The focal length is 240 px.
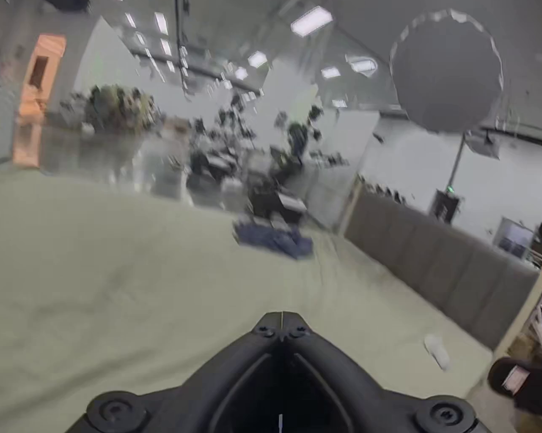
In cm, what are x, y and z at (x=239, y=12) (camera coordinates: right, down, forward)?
(-108.2, -635.3, 565.6)

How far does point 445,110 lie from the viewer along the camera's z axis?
1.151m

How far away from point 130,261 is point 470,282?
1.224 metres

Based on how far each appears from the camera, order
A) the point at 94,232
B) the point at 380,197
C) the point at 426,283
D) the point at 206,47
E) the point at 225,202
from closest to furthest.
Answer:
the point at 94,232 → the point at 426,283 → the point at 380,197 → the point at 225,202 → the point at 206,47

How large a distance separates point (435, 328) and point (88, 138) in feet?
19.861

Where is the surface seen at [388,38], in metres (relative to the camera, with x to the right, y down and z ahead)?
(3.315, -5.148, 5.107)

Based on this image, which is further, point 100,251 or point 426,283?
point 426,283

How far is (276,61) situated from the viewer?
5.678 m

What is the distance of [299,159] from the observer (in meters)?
2.898

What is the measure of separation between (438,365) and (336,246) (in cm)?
82.4

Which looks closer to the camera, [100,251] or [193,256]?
[100,251]

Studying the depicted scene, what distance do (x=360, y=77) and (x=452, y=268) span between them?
9176mm

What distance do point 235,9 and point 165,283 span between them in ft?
27.331

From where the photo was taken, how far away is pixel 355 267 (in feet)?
3.464

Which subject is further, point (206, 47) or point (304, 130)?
point (206, 47)

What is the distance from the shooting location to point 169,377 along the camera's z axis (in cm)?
30.3

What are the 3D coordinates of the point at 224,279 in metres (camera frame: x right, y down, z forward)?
(-0.128, 0.173, 0.643)

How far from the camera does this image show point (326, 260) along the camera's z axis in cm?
102.6

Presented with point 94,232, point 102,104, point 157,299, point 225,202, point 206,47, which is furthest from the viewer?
point 206,47

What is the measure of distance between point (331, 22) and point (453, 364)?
795.2cm

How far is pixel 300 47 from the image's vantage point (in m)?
5.591

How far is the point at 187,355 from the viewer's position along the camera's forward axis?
36.1 cm

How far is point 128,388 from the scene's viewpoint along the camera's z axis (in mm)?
251
